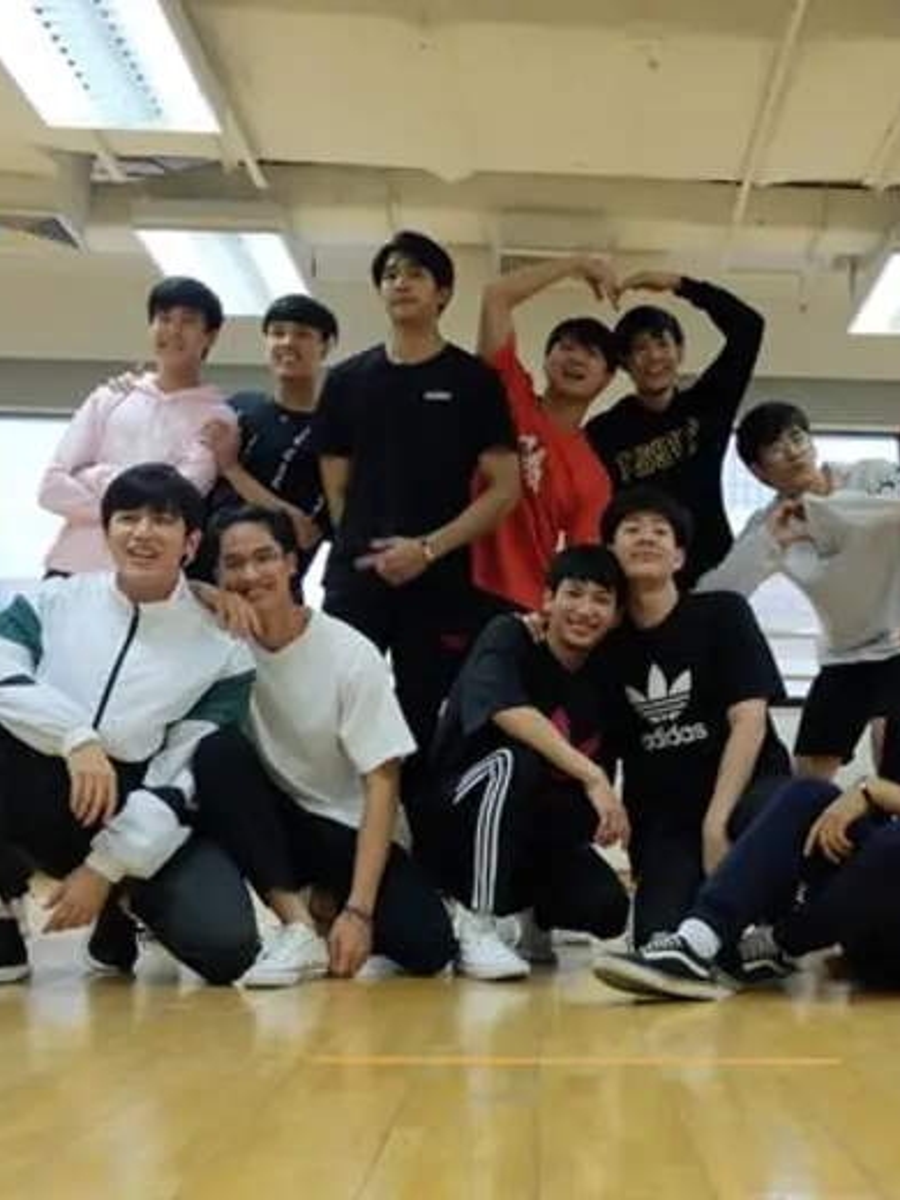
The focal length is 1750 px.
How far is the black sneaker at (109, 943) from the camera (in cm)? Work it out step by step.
Edges: (113, 900), (113, 974)
Physical span parallel to the image plane ≈ 15.5 cm
Span in the image = 974 - 900 = 74 px
Depth = focal length × physical span / span in the image = 1750 × 15.5 / 74 = 366.6 cm
